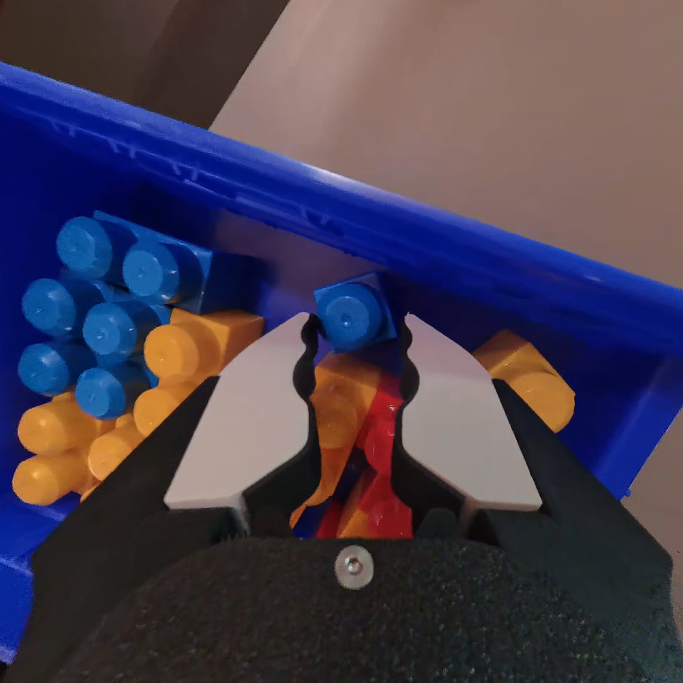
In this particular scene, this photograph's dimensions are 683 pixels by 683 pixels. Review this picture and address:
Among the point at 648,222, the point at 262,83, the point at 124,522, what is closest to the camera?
the point at 124,522

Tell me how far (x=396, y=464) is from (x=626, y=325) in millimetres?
88

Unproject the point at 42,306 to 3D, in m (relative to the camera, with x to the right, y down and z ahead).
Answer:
(-0.133, -0.016, 0.156)

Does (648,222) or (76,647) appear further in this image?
(648,222)

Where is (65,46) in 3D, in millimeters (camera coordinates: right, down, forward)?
(-152, -164, 192)

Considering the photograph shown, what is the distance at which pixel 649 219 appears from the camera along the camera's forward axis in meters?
0.15

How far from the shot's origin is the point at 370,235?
0.11 m

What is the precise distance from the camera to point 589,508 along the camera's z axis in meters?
0.06

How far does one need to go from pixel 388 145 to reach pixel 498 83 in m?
0.06

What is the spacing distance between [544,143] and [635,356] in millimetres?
107

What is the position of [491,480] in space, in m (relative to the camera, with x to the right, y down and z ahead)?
(0.031, 0.028, 0.064)

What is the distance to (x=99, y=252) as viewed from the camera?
0.15m

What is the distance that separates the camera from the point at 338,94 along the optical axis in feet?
0.55

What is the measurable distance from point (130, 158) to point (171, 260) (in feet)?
0.13

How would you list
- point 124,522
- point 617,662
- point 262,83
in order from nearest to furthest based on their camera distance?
point 617,662
point 124,522
point 262,83

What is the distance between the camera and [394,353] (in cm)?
18.5

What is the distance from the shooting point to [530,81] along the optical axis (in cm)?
14.7

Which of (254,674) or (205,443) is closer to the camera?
(254,674)

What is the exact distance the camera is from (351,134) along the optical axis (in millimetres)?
169

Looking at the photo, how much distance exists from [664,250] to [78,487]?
32.9 centimetres

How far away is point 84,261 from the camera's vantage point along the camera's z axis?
0.15 m

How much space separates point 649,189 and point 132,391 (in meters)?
0.26

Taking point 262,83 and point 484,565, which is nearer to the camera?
point 484,565
